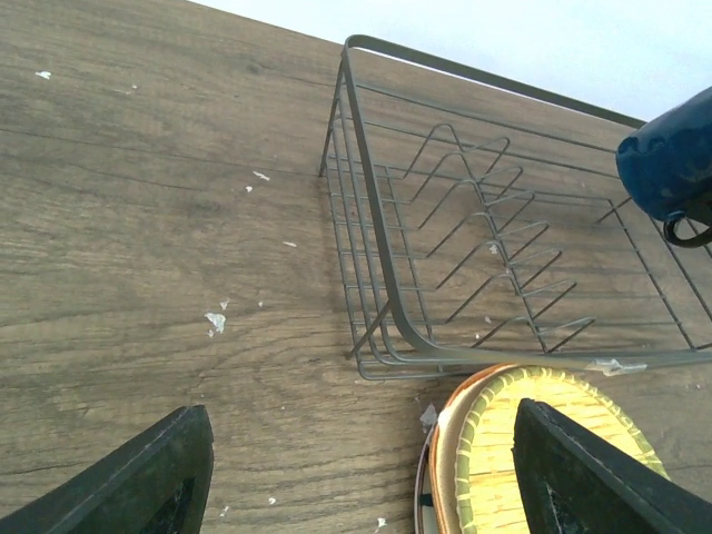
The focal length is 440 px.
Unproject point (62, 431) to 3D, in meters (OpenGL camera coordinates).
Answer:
(-0.157, -0.085, -0.227)

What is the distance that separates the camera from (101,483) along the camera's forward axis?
0.198 feet

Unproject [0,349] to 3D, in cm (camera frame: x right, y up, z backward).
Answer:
(-19.7, -4.3, -23.6)

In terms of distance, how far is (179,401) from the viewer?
0.841 feet

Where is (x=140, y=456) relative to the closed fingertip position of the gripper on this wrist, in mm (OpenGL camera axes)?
(-35, 5, 27)

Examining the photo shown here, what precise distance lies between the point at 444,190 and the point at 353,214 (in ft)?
0.388

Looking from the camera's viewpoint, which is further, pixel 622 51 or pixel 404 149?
pixel 622 51

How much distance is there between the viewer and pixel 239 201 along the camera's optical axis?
348 mm

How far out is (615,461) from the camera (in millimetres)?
65

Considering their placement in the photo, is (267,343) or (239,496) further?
(267,343)

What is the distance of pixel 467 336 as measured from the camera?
0.364 m

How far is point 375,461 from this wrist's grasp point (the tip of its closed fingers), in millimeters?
206

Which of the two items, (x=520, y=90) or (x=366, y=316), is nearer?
(x=366, y=316)

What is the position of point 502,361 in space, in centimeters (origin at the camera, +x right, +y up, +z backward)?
(7.3, -4.7, -22.5)

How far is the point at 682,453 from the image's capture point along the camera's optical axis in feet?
1.268

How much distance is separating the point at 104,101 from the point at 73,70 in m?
0.040

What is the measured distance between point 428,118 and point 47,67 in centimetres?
37.2

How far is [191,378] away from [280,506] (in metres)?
0.092

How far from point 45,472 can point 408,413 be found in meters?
0.213

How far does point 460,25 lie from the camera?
529 mm

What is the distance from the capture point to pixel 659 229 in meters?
0.573

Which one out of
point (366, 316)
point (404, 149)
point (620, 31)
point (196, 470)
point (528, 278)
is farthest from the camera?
point (620, 31)

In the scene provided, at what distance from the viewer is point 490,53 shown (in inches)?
22.50

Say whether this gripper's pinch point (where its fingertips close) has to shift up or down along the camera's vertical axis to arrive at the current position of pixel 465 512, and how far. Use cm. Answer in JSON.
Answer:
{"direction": "down", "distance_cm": 10.1}

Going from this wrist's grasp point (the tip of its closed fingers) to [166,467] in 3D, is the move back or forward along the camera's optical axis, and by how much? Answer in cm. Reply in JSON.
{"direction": "back", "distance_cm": 2.1}

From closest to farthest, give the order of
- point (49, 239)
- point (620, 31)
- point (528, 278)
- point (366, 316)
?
point (49, 239) < point (366, 316) < point (528, 278) < point (620, 31)

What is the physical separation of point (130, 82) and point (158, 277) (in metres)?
0.194
